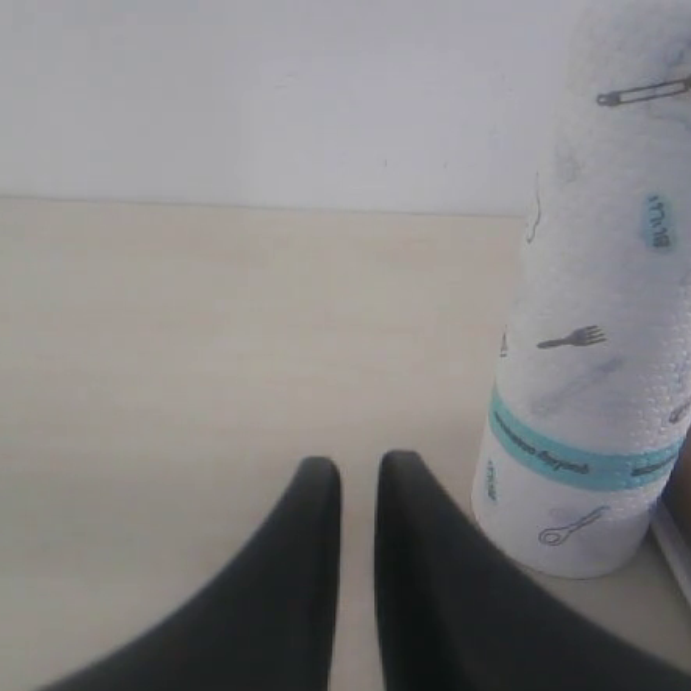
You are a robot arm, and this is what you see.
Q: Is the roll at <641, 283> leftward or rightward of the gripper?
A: Right for the roll at <641, 283>.
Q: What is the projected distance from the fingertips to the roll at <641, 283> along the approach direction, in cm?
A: Close to 15 centimeters.
